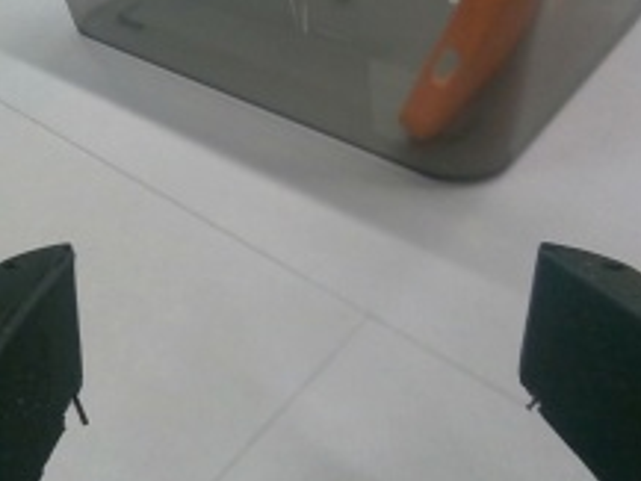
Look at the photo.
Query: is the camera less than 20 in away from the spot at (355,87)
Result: yep
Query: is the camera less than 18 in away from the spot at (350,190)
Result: yep
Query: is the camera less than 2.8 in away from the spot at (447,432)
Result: nope
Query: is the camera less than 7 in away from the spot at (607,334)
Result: yep
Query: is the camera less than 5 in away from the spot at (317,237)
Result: nope
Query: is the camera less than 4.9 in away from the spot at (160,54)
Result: nope
